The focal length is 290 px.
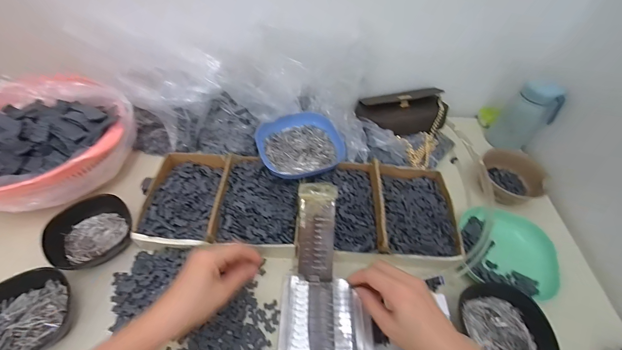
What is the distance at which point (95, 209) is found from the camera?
0.44 meters

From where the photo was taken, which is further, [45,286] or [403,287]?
[45,286]

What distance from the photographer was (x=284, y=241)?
1.396 ft

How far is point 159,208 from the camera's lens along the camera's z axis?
18.07 inches

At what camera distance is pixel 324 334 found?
14.51 inches

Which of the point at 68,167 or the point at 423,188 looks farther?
the point at 423,188

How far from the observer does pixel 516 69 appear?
0.62m

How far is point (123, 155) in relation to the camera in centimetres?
48.8

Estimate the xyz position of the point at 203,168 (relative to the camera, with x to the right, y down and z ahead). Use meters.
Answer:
(-0.193, -0.011, 0.524)

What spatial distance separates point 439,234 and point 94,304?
503 mm

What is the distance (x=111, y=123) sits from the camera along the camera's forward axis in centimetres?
45.1

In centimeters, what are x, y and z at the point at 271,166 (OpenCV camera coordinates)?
(-6.5, -1.4, 48.5)

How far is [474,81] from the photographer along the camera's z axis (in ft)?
2.28

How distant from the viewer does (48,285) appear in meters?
0.38

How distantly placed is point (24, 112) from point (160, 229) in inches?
11.46

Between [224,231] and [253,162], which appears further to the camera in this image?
[253,162]

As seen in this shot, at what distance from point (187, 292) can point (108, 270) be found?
0.20 metres

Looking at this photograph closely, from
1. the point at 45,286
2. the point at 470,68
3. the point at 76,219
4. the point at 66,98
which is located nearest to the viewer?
the point at 45,286

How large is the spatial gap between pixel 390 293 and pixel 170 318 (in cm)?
22.5

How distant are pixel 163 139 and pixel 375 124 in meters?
0.41

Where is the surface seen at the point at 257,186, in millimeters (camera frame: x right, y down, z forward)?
(-90, 20, 491)

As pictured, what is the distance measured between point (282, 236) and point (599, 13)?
662 millimetres

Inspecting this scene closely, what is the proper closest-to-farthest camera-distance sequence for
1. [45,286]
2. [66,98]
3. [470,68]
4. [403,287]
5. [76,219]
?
[403,287] → [45,286] → [76,219] → [66,98] → [470,68]
